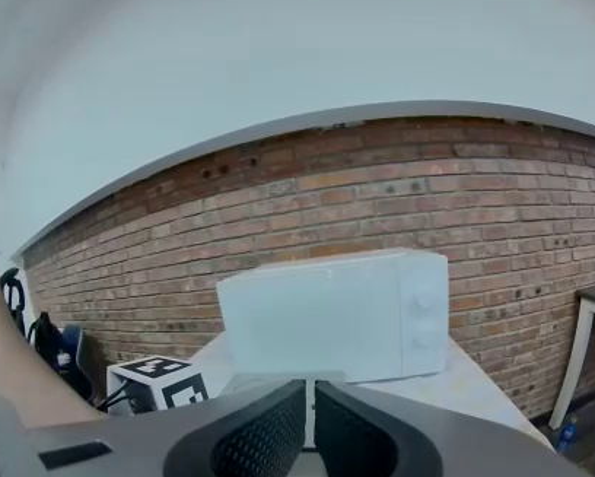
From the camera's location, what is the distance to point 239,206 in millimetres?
809

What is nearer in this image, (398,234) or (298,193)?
(398,234)

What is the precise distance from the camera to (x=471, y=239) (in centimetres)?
63.2

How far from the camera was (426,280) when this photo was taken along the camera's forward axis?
356 millimetres

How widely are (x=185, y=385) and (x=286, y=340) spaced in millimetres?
280

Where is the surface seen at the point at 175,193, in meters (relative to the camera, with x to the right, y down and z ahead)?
(-0.504, -0.195, 0.871)

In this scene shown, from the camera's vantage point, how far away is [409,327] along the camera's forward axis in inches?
14.24

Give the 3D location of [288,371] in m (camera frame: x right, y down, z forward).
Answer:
(-0.024, 0.276, 0.412)

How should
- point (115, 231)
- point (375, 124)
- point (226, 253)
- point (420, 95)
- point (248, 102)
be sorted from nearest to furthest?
point (420, 95) → point (248, 102) → point (375, 124) → point (226, 253) → point (115, 231)

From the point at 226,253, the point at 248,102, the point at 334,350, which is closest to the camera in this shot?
the point at 334,350

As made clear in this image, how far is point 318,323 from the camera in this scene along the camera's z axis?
15.63 inches

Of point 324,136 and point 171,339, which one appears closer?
point 324,136

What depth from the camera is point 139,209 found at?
91.8cm

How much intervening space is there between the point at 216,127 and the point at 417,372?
33.91 inches

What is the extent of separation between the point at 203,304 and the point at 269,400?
874mm

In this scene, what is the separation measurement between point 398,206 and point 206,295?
31.20 inches

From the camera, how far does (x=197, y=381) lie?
167mm

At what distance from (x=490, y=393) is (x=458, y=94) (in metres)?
0.781

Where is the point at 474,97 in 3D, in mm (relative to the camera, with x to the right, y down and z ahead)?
(521, -453, 505)

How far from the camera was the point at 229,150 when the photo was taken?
816 millimetres

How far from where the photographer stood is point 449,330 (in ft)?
2.093

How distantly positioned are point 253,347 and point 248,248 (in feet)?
1.408

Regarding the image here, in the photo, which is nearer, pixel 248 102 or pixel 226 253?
pixel 248 102
